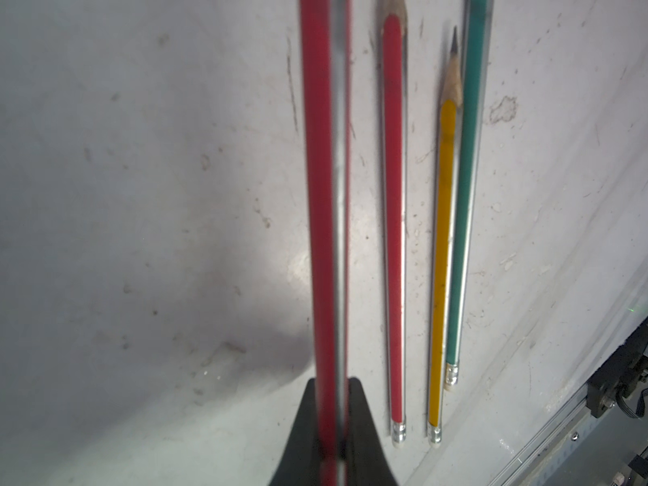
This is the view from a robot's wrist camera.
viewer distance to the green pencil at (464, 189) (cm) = 9.9
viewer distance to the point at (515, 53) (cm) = 9.3
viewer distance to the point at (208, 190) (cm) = 7.1
